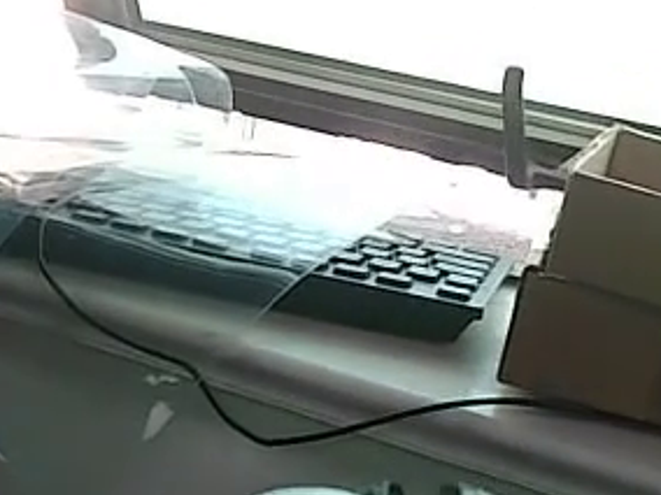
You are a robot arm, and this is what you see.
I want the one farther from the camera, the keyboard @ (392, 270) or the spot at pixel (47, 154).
The spot at pixel (47, 154).

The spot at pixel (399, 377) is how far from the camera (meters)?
0.380 m.

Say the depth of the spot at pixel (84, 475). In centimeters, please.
46.3 cm.

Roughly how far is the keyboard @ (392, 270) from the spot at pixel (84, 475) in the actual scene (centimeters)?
16.1 cm.

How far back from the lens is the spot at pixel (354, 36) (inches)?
27.9 in.

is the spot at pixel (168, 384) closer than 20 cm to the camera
No.

